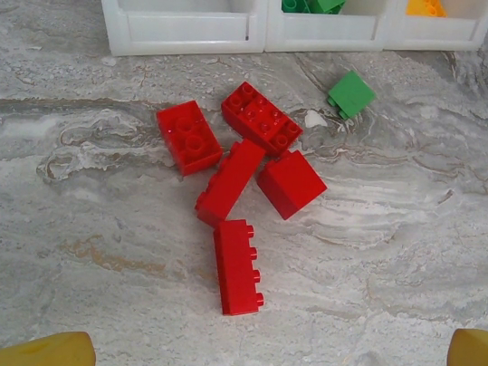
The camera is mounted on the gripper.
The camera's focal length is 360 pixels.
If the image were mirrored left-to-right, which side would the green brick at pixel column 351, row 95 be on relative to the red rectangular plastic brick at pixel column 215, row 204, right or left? Left
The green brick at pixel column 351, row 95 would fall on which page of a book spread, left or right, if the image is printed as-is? Right
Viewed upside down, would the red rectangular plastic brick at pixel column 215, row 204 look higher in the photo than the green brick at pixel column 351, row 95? Yes
